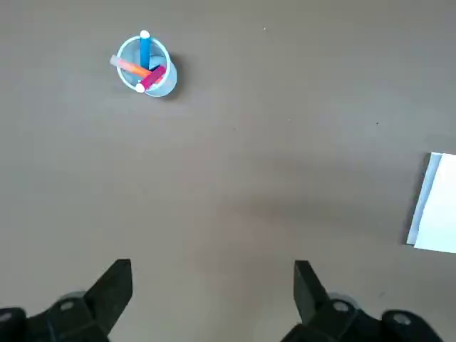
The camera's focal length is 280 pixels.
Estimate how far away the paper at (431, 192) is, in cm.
64.5
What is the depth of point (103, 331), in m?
0.106
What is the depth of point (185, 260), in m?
0.630
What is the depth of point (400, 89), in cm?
56.7
